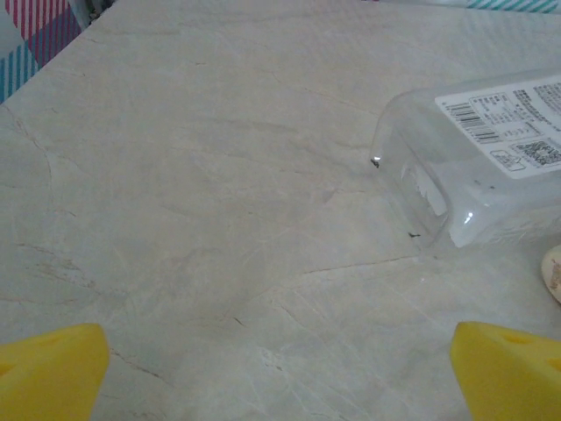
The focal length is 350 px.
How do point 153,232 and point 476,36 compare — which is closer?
point 153,232

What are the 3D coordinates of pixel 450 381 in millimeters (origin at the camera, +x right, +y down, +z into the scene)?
(73, 71, 142)

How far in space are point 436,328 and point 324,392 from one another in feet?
0.193

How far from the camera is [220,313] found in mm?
160

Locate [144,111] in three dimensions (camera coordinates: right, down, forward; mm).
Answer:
(-98, -74, 255)

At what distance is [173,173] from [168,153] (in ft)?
0.063

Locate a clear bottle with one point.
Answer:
[473,167]

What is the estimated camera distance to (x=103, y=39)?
32.5cm

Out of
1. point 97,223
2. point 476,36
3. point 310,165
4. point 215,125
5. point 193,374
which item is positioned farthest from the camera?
point 476,36

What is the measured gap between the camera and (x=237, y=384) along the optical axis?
14.2 centimetres

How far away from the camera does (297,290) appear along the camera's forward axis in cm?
16.7

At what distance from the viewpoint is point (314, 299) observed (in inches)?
6.47

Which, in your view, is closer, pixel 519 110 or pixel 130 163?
pixel 519 110

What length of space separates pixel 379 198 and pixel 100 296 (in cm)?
15.8

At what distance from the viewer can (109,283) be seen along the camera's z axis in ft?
0.558

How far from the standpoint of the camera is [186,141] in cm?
23.4

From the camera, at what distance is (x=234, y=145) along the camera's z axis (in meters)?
0.231

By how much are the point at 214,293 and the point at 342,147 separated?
0.127m
